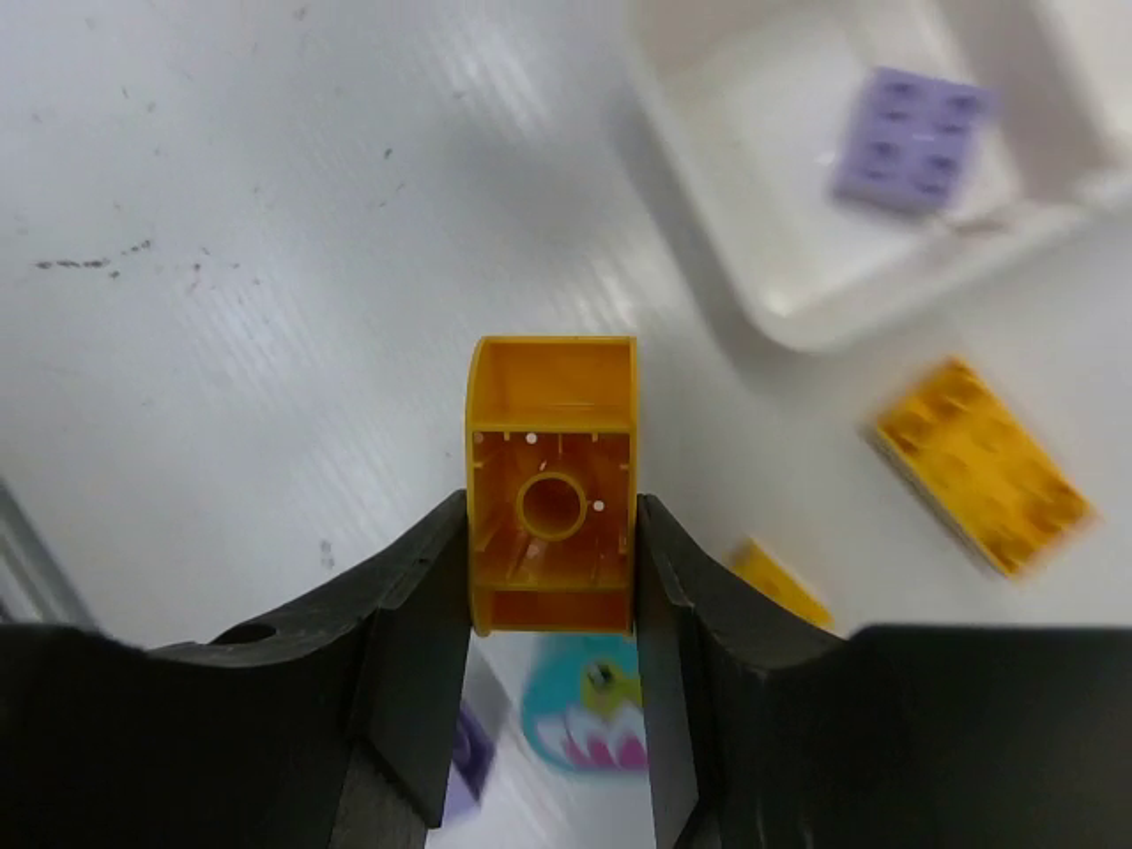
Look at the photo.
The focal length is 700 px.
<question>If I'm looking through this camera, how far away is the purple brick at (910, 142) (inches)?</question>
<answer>7.4 in.</answer>
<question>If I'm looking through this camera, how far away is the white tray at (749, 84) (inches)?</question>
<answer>8.2 in.</answer>
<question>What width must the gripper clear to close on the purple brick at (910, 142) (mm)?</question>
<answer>33 mm.</answer>
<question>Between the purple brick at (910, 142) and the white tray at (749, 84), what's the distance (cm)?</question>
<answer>5.1 cm.</answer>
